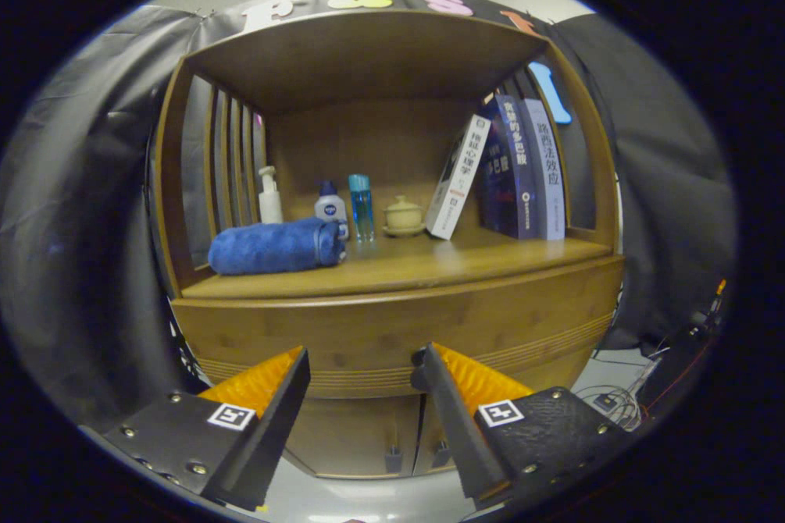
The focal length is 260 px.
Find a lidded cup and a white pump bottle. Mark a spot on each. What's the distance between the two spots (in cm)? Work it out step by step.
Lidded cup: at (403, 215), depth ≈ 46.0 cm
White pump bottle: at (269, 197), depth ≈ 45.8 cm
Difference in the image plane ≈ 25.9 cm
Depth difference = 46.0 - 45.8 = 0.2 cm
Straight-line distance = √(difference in the image plane² + depth difference²) = √(25.9² + 0.2²) = 25.9 cm
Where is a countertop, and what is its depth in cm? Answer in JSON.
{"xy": [458, 261], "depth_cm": 26.5}
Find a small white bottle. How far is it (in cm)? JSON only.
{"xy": [330, 207], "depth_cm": 48.9}
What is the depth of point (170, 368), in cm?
47.3
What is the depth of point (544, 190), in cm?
29.6
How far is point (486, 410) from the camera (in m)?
0.07
